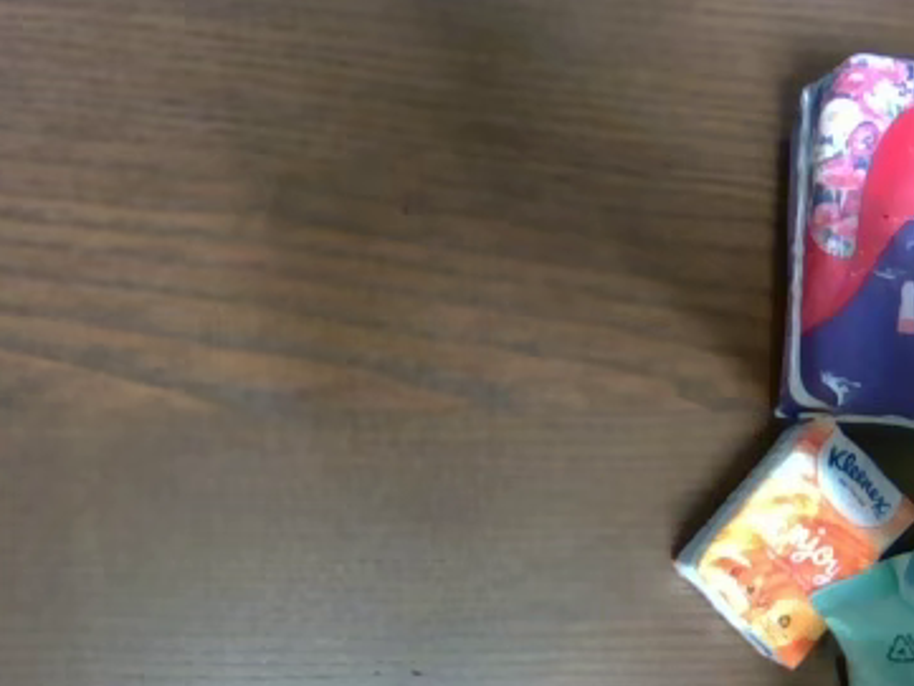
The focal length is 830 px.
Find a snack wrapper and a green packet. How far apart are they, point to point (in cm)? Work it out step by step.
Snack wrapper: at (816, 512), depth ≈ 28.6 cm
Green packet: at (895, 611), depth ≈ 27.9 cm
Gap in the image plane ≈ 4.1 cm
Depth gap = 28.6 - 27.9 = 0.7 cm
Distance = sqrt(gap in the image plane^2 + depth gap^2) = sqrt(4.1^2 + 0.7^2) = 4.2 cm
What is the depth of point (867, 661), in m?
0.28
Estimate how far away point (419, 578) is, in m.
0.29
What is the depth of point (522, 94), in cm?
31.2
